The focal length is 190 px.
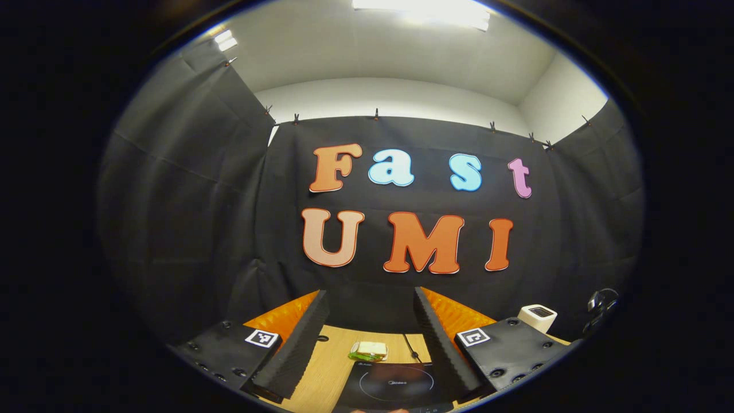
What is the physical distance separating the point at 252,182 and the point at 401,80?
10.495ft

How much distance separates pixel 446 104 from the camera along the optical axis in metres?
2.288

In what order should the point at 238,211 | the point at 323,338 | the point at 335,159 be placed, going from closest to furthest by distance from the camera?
the point at 323,338 < the point at 238,211 < the point at 335,159

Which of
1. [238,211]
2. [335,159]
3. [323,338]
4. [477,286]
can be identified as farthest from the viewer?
[335,159]

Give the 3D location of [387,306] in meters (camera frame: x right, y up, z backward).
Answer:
(0.094, -0.495, -0.697)

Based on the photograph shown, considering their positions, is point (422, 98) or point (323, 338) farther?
point (422, 98)

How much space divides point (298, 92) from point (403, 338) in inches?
162.81

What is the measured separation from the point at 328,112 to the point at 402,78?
1.620 metres

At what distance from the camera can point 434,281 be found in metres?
0.690

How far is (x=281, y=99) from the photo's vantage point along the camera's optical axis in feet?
8.816

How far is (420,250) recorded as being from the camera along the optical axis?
29.01 inches

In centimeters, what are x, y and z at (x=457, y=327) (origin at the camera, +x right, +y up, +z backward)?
(5.1, -7.7, -7.2)

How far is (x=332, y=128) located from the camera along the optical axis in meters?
1.103

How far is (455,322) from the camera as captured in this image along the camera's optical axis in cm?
7.7

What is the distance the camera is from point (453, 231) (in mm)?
740

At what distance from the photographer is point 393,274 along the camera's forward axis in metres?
0.729

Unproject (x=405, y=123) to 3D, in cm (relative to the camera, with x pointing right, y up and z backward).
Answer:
(24.8, 62.0, -104.0)

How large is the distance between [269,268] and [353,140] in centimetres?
93.6

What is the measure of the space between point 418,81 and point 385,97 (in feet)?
2.878

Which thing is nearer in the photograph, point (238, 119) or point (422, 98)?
point (238, 119)

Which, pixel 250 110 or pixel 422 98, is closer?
pixel 250 110

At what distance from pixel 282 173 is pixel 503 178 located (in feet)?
4.163

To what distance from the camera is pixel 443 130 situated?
979 millimetres
